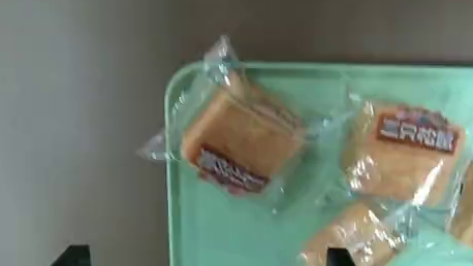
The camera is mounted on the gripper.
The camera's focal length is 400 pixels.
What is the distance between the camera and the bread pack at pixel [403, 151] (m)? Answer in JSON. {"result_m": 0.314}
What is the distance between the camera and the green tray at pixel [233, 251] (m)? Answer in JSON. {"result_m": 0.380}
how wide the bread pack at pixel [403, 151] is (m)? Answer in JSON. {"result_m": 0.086}
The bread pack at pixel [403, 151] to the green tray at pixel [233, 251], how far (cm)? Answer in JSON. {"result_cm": 17.8}
